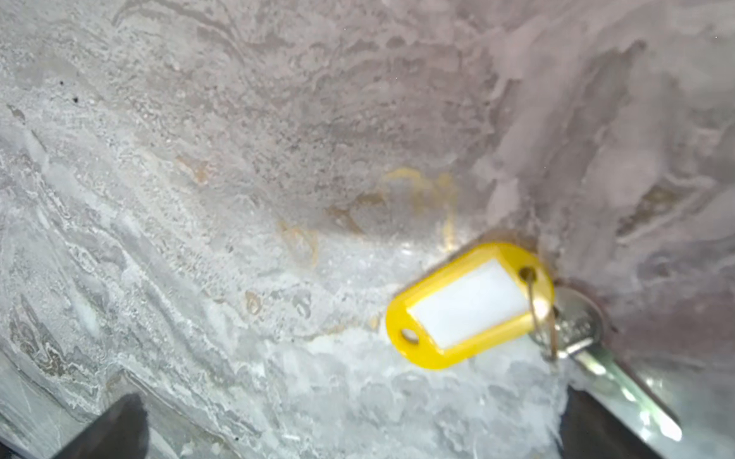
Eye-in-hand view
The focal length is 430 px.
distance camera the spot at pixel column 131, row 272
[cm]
17.5 centimetres

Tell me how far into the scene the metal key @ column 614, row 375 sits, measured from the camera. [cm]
10.7 centimetres

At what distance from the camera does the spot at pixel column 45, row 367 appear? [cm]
25.0 centimetres

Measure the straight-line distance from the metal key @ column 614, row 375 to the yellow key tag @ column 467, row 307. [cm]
3.5 centimetres

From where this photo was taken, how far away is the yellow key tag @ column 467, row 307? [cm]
11.5 centimetres

